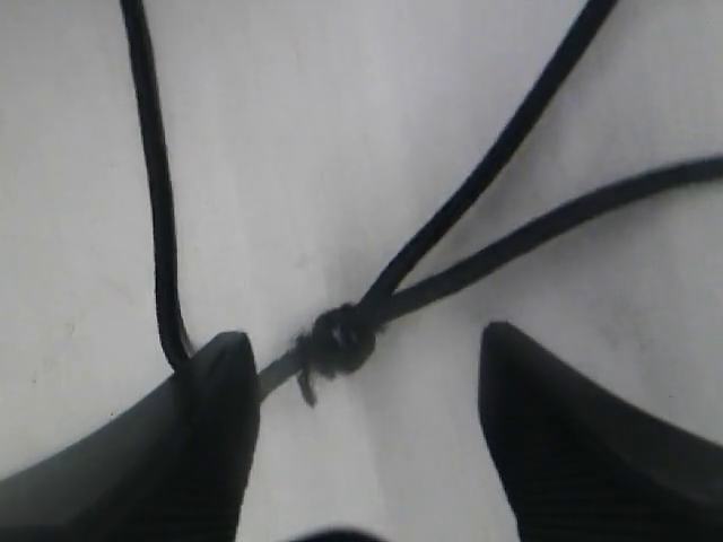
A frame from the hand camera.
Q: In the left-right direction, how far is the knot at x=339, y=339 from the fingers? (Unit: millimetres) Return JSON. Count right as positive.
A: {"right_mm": -9}
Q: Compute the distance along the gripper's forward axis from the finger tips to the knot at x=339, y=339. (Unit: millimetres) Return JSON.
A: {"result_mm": 68}
